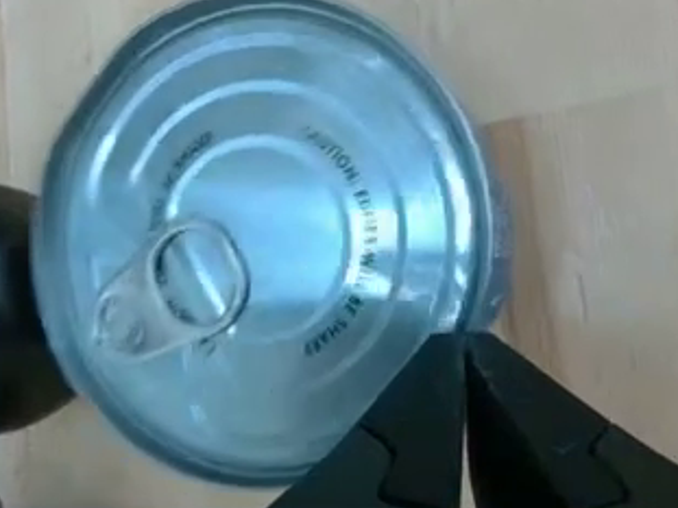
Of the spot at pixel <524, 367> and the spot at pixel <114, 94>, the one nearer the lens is the spot at pixel <524, 367>.
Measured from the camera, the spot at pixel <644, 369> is 12.4 cm away.
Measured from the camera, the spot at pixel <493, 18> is 14.0 cm away.
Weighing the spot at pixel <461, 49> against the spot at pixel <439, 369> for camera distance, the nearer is the spot at pixel <439, 369>.
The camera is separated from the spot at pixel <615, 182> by 12.8 cm.
